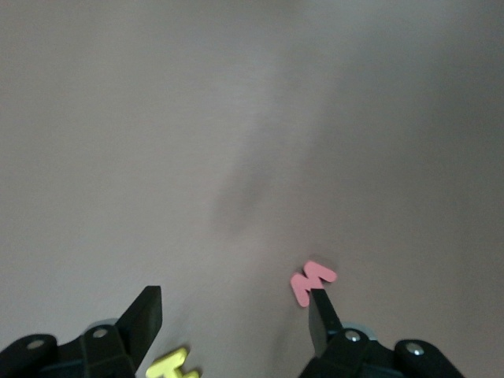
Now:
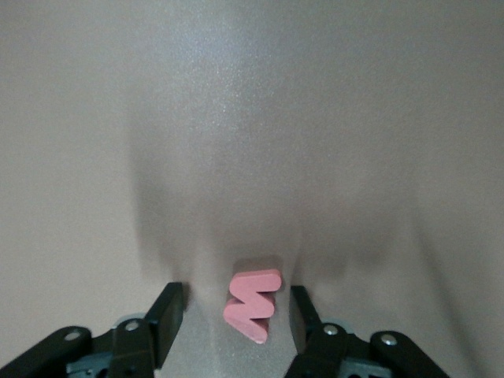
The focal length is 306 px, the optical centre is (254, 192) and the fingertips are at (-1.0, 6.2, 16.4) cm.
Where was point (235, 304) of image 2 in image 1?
[301, 276]
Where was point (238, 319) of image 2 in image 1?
[298, 286]
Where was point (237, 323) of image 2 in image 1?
[296, 289]
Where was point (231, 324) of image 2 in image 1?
[293, 288]
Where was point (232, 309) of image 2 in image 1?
[298, 278]
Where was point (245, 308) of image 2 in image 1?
[306, 281]
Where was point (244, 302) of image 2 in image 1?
[308, 278]
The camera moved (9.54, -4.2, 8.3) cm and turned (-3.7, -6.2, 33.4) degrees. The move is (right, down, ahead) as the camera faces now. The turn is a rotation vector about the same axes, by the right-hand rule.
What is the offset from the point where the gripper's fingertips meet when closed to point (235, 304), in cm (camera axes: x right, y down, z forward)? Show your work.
Same point in image 1: (301, 276)
Lens distortion: small
Corrected for the turn = (301, 276) rotated by (3.7, 6.2, -33.4) degrees = (367, 209)
Shift in x = 367 - 235 = 132 px
Pixels from centre = 367 - 254 = 113 px
Depth = (focal length · move right - pixels from centre · move ahead) / shift = (306 · 9.54 - 113 · 8.3) / 132 = (2919.24 - 937.9) / 132 = 1981.34 / 132 = 15.0 cm
Right of the camera = (x - centre x) · depth / focal length = (235 - 254) · 15.0 / 306 = -0.9 cm
Down from the camera = (y - centre y) · depth / focal length = (304 - 192) · 15.0 / 306 = 5.5 cm
Offset = (right, down, depth) - fingertips = (-0.9, 5.5, 15.0) - (-1.0, 6.2, 16.4) = (0.1, -0.7, -1.4) cm
Between the fingers? yes
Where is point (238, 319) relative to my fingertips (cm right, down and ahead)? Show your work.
Same point in image 1: (298, 286)
Lens distortion: small
Corrected for the turn = (298, 286) rotated by (3.7, 6.2, -33.4) degrees = (370, 219)
Shift in x = 370 - 238 = 132 px
Pixels from centre = 370 - 254 = 116 px
Depth = (focal length · move right - pixels from centre · move ahead) / shift = (306 · 9.54 - 116 · 8.3) / 132 = (2919.24 - 962.8) / 132 = 1956.44 / 132 = 14.8 cm
Right of the camera = (x - centre x) · depth / focal length = (238 - 254) · 14.8 / 306 = -0.8 cm
Down from the camera = (y - centre y) · depth / focal length = (319 - 192) · 14.8 / 306 = 6.1 cm
Offset = (right, down, depth) - fingertips = (-0.8, 6.1, 14.8) - (-1.0, 6.2, 16.4) = (0.2, -0.1, -1.6) cm
Between the fingers? yes
